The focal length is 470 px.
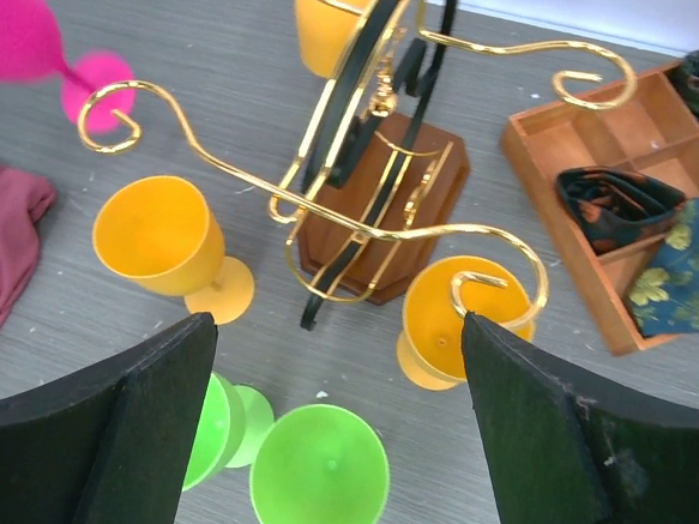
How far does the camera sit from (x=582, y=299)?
47.2 cm

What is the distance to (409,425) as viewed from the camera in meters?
0.439

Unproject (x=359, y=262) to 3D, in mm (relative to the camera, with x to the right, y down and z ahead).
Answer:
(10, 0, 478)

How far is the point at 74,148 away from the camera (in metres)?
0.559

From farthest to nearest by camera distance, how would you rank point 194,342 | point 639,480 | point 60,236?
point 60,236
point 194,342
point 639,480

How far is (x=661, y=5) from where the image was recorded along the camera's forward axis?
550 mm

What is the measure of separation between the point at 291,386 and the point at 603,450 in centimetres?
40.8

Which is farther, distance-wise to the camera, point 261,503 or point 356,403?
point 356,403

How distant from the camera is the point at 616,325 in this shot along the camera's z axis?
16.90 inches

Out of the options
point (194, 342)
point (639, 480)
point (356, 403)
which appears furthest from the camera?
point (356, 403)

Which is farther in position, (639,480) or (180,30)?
(180,30)

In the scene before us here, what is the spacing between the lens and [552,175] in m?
0.516

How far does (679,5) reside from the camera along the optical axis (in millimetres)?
543

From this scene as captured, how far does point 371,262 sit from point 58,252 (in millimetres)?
347

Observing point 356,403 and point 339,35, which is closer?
point 339,35

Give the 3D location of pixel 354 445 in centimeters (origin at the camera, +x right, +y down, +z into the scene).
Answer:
(0.3, 11.6, 29.5)

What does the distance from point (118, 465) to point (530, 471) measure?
0.081 m

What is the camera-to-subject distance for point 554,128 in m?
0.535

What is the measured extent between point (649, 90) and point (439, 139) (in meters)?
0.237

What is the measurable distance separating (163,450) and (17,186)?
52.6cm

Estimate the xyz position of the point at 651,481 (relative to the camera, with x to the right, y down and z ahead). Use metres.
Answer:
(0.038, 0.028, 0.059)

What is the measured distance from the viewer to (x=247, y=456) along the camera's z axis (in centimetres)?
42.9

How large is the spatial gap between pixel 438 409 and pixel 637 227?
243 mm
